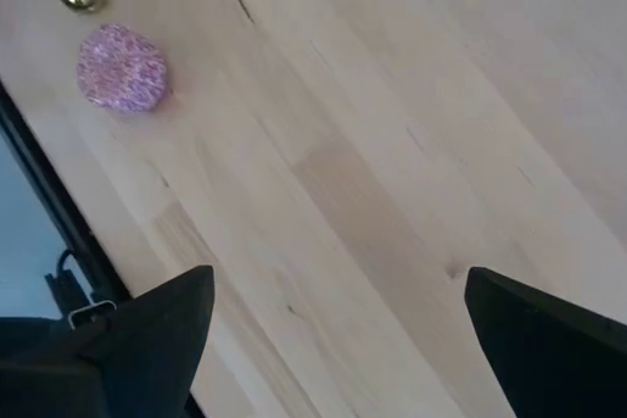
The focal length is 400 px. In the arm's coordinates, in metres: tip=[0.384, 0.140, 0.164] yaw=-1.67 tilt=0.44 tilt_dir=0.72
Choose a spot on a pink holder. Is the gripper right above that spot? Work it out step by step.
Pink holder: at (121, 67)
Going straight down, the gripper lands at: (406, 231)
Offset right in the picture ≈ -0.201 m
Offset up in the picture ≈ 0.119 m
Picture right, in the arm's axes = (cos(yaw), sin(yaw)) = (cos(-1.67), sin(-1.67)) = (-0.099, -0.995)
Picture up, in the arm's axes = (-sin(yaw), cos(yaw)) = (0.995, -0.099)
Move = offset right × picture right + offset up × picture up = -0.201 × (-0.099, -0.995) + 0.119 × (0.995, -0.099) = (0.138, 0.188) m
New position = tip + move = (0.384, 0.140) + (0.138, 0.188) = (0.522, 0.328) m
Length of the move = √(0.138² + 0.188²) = 0.233 m
Lined up (within 0.02 m)? 0.233 ≥ 0.02, so no
